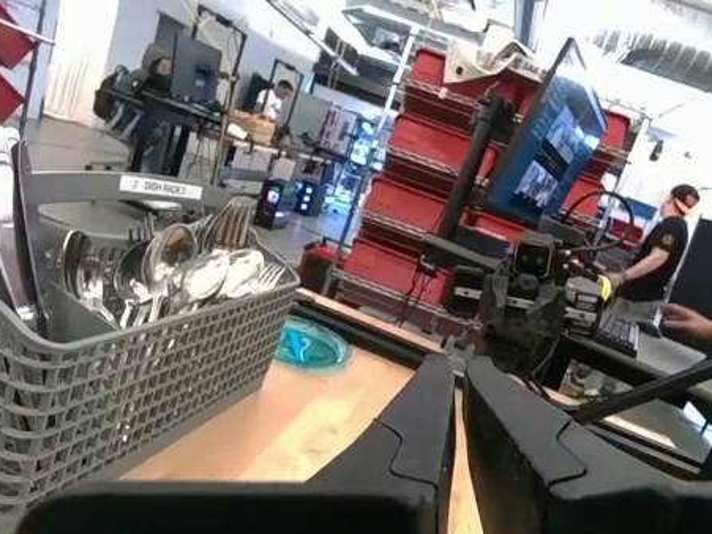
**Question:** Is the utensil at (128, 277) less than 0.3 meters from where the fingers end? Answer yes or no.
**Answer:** No

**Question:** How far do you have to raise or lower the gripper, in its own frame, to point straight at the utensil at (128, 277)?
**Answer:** 0.071 meters down

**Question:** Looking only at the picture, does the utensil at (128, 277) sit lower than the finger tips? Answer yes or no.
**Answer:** No

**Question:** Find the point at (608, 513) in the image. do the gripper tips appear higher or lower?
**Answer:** Higher

